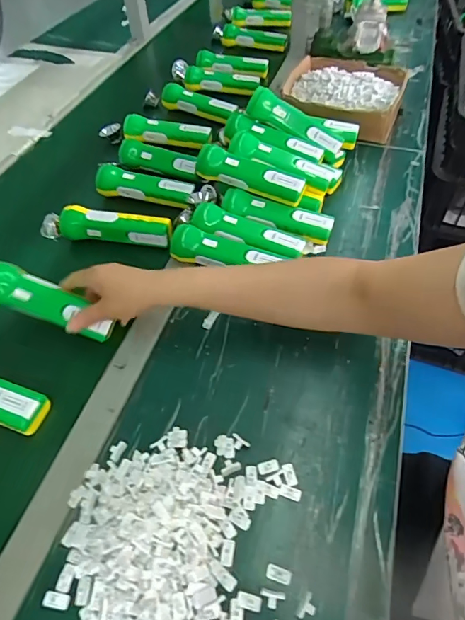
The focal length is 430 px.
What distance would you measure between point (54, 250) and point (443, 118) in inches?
36.53

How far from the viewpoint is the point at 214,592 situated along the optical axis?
0.39 metres

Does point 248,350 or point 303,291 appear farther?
point 248,350

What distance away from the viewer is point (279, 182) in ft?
2.01

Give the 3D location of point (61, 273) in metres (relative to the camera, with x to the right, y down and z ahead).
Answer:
(-0.282, -0.062, 0.696)

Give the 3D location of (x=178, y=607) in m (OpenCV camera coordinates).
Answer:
(-0.045, 0.246, 0.379)

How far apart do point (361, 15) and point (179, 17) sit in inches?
28.85

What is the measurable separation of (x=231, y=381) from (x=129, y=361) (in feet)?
0.42

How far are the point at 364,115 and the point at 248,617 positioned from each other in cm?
75.9

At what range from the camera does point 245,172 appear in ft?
2.04

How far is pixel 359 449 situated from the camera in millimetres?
464

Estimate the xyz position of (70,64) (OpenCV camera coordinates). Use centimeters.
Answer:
(-43.2, -65.5, 107.3)

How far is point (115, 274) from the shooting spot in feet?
1.62

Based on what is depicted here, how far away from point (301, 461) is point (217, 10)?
1.66 meters

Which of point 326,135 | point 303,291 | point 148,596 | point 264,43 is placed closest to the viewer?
point 148,596

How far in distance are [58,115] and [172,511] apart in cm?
88.6

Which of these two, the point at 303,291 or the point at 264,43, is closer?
the point at 303,291

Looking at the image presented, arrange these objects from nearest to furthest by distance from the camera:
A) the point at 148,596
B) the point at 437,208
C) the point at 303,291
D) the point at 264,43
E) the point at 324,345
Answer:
the point at 148,596, the point at 303,291, the point at 324,345, the point at 437,208, the point at 264,43

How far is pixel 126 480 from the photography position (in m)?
0.43

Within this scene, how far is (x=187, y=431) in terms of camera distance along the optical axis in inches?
18.63

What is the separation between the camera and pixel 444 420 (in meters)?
1.08

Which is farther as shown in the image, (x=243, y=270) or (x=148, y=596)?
(x=243, y=270)

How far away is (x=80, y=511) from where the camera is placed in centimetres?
42.6
